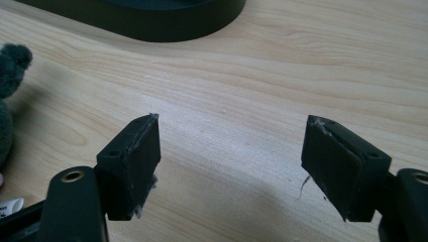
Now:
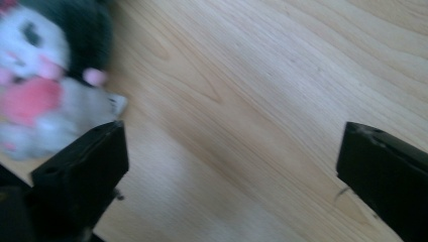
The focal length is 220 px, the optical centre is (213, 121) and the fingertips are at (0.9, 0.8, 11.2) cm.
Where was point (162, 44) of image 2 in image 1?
[78, 132]
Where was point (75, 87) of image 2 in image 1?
out of view
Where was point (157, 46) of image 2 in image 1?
[74, 135]
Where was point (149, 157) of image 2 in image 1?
out of view
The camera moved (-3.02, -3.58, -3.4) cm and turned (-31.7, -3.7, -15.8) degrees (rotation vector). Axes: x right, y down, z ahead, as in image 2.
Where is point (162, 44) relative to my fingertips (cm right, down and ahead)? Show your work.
In image 1: (78, 132)
Lens distortion: small
Without the rotation = (78, 132) rotated by (31.7, 3.7, 15.8) degrees = (95, -41)
Disparity in y = -41 - 44 = -85 px
Pixels from centre = -41 - 121 = -162 px
Depth = (focal length * move down - pixels from centre * move ahead) / disparity = (220 * (-3.58) - (-162) * (-3.4)) / (-85) = (-787.6 - 550.8) / (-85) = -1338.4 / (-85) = 15.7 cm
Right of the camera = (x - centre x) * depth / focal length = (162 - 213) * 15.7 / 220 = -3.6 cm
Down from the camera = (y - centre y) * depth / focal length = (44 - 121) * 15.7 / 220 = -5.5 cm
Offset = (right, down, depth) - fingertips = (-3.6, -5.5, 15.7) - (0.9, 0.8, 11.2) = (-4.5, -6.3, 4.5) cm
Would the fingertips close on that exact spot? no
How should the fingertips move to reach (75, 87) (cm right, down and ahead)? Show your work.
In image 1: out of view, so can't triangulate
Estimated depth ~ 12.2 cm
Right of the camera = (x - centre x) * depth / focal length = (75 - 213) * 12.2 / 220 = -7.7 cm
Down from the camera = (y - centre y) * depth / focal length = (87 - 121) * 12.2 / 220 = -1.9 cm
Offset = (right, down, depth) - fingertips = (-7.7, -1.9, 12.2) - (0.9, 0.8, 11.2) = (-8.6, -2.7, 1.0) cm
Would the fingertips close on that exact spot? no
